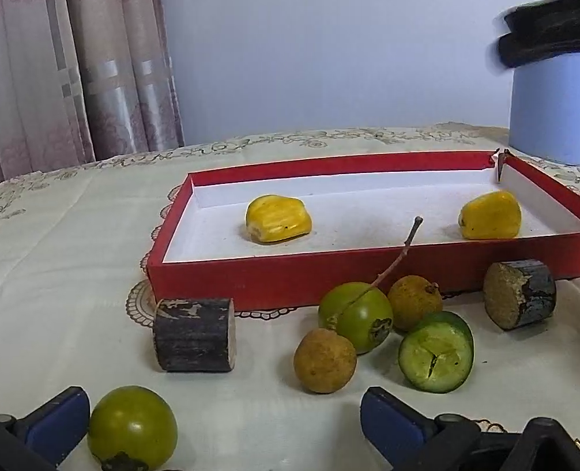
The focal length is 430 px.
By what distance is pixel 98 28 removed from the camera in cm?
82.9

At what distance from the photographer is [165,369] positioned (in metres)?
0.186

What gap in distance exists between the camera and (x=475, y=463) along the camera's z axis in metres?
0.083

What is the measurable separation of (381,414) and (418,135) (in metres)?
0.612

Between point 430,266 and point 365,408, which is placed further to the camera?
point 430,266

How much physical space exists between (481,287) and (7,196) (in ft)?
1.920

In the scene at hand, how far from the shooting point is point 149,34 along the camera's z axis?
107.8 centimetres

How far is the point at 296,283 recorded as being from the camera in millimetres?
228

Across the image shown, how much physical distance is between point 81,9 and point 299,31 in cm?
62.3

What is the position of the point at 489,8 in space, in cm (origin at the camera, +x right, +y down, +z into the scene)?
(57.3, -64.1, 99.0)

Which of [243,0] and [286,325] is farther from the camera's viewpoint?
[243,0]

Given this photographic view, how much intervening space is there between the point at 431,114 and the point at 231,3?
0.676 meters

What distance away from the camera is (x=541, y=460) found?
7.7 centimetres

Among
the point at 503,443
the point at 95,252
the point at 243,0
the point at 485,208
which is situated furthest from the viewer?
the point at 243,0

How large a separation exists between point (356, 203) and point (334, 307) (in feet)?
0.647

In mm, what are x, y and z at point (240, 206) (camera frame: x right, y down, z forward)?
(-45, -26, 390)

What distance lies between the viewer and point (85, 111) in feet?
2.801

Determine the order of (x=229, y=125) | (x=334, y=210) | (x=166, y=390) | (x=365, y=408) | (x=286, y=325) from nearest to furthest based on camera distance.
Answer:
(x=365, y=408) → (x=166, y=390) → (x=286, y=325) → (x=334, y=210) → (x=229, y=125)

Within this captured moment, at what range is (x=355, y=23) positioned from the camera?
3.691 ft

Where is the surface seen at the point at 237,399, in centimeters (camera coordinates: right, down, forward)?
(-2.1, 7.0, 17.4)

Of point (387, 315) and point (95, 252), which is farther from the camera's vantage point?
point (95, 252)

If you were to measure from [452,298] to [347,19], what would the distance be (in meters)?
1.108

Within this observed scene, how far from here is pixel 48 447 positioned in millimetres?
91
